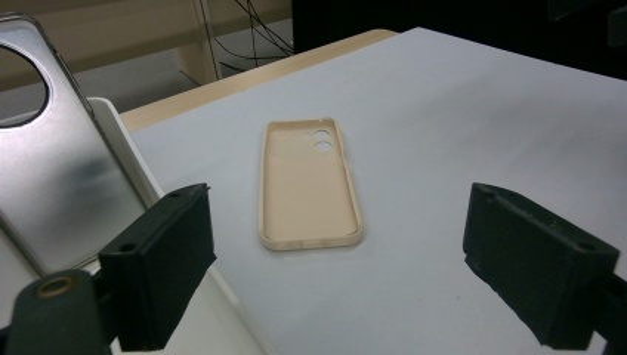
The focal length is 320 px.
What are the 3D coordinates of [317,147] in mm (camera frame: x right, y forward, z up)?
(4, 341, 33)

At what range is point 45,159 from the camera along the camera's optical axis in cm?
21.6

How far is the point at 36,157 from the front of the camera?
0.213 m

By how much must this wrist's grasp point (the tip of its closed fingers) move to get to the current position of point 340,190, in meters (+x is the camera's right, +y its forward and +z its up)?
(0.016, 0.179, -0.004)

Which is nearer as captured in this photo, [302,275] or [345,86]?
[302,275]

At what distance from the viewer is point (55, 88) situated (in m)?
0.215

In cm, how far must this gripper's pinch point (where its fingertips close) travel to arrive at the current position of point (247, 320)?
13.2

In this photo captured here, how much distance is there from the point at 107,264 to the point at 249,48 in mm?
2323

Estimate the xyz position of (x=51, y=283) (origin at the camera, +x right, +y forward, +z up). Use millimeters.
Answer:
(-50, 61, -20)

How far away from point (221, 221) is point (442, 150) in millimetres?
233

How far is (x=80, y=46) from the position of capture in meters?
1.329

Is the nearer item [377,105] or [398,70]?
[377,105]

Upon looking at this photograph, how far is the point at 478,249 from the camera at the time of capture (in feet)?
0.301

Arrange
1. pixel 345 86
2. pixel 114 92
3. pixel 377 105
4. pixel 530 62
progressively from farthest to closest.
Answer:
pixel 114 92, pixel 530 62, pixel 345 86, pixel 377 105

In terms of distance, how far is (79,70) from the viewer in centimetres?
137.3

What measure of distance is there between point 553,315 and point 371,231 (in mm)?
190

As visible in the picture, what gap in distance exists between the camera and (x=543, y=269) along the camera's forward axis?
7.1 cm

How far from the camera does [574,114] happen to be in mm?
378

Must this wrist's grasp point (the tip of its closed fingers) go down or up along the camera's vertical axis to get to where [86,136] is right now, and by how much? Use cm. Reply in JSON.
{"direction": "up", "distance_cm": 3.7}

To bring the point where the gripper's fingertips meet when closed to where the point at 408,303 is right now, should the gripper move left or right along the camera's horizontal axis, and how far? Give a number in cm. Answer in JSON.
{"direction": "right", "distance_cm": 5.4}

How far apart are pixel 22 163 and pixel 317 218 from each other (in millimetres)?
207

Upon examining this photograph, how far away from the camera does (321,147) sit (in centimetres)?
34.1

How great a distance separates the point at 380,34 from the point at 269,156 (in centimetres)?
46.2

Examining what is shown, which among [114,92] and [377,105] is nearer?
[377,105]

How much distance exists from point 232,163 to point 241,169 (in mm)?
14

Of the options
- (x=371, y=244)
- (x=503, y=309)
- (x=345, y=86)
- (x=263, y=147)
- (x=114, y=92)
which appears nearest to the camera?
(x=503, y=309)

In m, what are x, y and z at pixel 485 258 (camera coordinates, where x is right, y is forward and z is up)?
(0.048, 0.089, -0.022)
